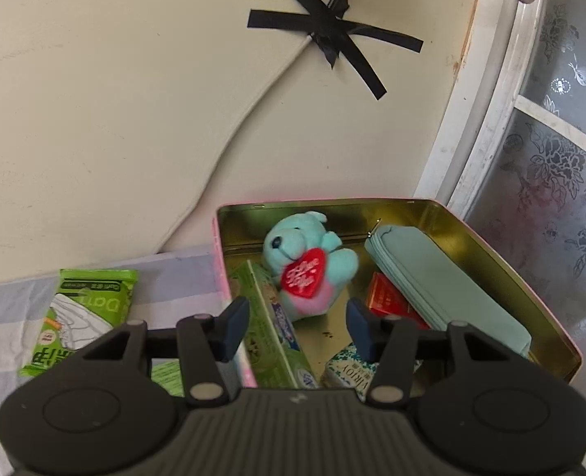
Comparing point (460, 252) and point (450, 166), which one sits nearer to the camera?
point (460, 252)

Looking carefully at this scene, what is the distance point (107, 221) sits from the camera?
10.83 inches

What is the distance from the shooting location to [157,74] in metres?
0.22

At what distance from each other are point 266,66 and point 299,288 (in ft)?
0.68

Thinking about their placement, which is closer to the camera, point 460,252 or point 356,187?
point 460,252

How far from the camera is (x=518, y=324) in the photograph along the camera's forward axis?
0.789 feet

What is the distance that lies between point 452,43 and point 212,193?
0.40 m

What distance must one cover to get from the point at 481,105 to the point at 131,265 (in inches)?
20.96

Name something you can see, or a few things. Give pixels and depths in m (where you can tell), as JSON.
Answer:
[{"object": "soft oblong teal zip pouch", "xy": [439, 280], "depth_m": 0.286}, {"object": "fuzzy turquoise plush bear", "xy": [308, 256], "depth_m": 0.264}, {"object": "long green cardboard toothpaste box", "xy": [271, 329]}, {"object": "small red carton", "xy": [386, 301], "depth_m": 0.283}, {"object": "crinkly green foil packet", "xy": [83, 317], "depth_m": 0.207}, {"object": "open rectangular tin", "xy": [492, 266], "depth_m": 0.310}]

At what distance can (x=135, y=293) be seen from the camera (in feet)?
0.89

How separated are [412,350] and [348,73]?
315 mm

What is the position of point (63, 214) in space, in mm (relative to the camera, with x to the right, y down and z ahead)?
(-232, -22, 244)

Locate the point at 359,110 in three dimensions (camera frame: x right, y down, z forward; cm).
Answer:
(8.1, -15.5, 34.4)

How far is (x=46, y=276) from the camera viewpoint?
0.841 ft

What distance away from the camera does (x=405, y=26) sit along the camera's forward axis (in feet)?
0.95

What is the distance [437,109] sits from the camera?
405 millimetres

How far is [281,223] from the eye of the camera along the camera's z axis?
0.29m
